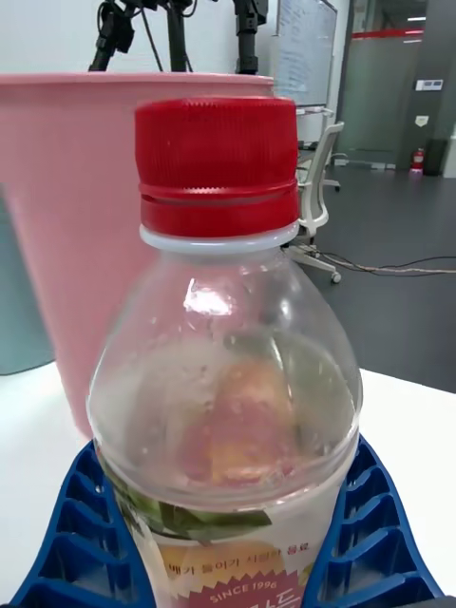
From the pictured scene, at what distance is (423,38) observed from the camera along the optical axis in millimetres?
4957

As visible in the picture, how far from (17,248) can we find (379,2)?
681.0 cm

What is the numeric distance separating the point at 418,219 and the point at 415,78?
3.028m

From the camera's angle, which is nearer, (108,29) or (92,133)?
(92,133)

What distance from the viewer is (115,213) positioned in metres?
0.165

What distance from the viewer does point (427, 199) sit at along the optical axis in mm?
4177

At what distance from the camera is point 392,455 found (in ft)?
0.819

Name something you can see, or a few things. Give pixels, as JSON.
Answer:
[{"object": "red cap", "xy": [216, 165]}]

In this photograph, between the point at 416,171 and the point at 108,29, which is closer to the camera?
the point at 108,29

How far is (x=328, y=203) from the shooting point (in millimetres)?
4060

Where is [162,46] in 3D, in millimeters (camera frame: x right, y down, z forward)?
(-344, -1462, 2063)

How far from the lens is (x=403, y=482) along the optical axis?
232mm

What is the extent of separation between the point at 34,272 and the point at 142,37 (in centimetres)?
223.9

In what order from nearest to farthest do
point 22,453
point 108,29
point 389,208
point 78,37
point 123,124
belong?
1. point 123,124
2. point 22,453
3. point 108,29
4. point 78,37
5. point 389,208

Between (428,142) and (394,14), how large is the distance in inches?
69.32

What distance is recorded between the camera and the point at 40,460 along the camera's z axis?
24.8 centimetres

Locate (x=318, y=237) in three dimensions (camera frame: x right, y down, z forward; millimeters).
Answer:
(789, -584, 3122)

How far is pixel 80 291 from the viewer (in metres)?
0.187
